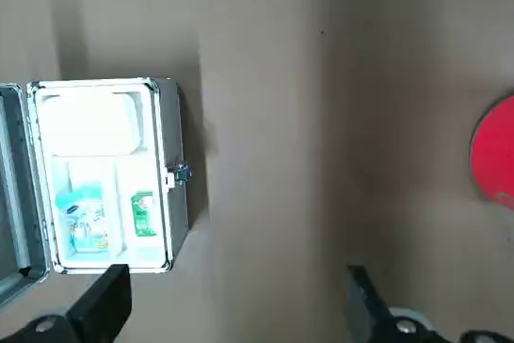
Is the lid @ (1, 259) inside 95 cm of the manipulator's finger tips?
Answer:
yes
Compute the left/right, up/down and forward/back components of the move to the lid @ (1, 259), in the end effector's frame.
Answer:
31.0 cm to the left / 11.5 cm down / 26.7 cm forward
